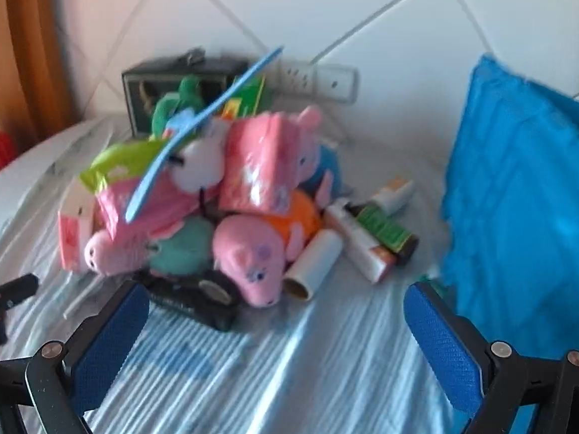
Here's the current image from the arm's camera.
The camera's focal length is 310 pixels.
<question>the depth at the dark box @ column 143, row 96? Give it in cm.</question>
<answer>60.5 centimeters</answer>
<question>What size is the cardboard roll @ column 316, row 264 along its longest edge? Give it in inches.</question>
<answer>4.1 inches</answer>
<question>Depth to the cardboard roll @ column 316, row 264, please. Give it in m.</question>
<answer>0.382 meters</answer>
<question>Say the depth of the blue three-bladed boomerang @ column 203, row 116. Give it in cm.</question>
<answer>35.4 centimeters</answer>
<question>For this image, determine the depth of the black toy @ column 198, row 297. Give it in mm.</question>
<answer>348 millimeters</answer>
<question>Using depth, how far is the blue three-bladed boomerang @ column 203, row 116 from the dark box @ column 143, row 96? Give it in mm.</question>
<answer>344 millimeters</answer>
